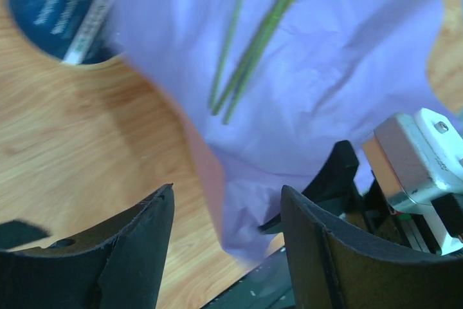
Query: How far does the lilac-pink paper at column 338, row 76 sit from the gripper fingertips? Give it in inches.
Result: 13
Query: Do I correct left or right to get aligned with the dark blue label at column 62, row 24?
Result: left
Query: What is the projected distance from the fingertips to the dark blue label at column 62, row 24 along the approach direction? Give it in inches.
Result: 6
